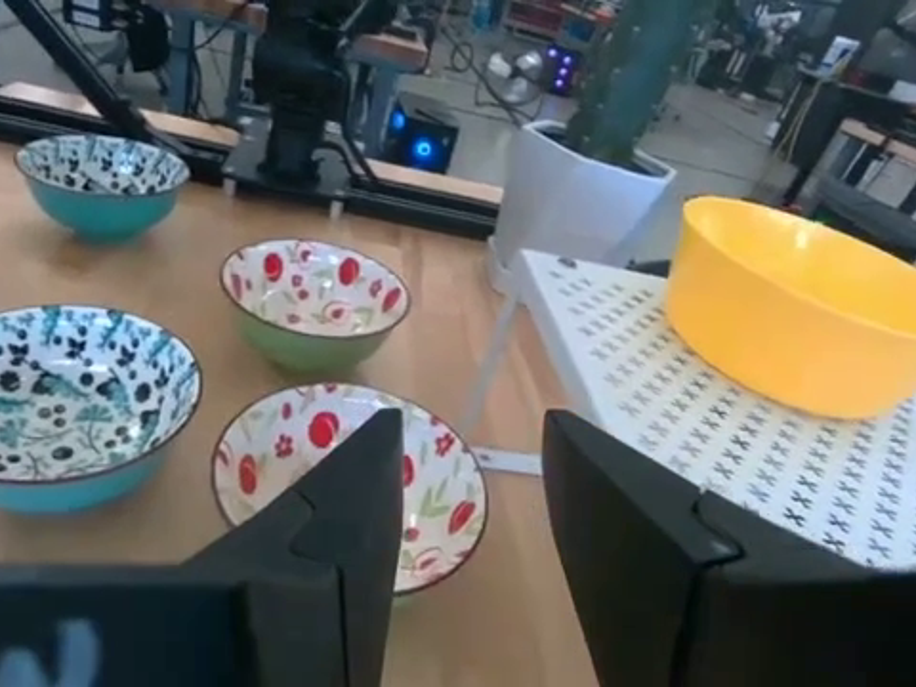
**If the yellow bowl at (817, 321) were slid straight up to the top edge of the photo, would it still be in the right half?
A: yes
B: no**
A

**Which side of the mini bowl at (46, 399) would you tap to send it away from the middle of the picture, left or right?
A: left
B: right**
B

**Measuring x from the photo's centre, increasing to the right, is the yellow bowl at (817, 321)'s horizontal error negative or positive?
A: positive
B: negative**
A

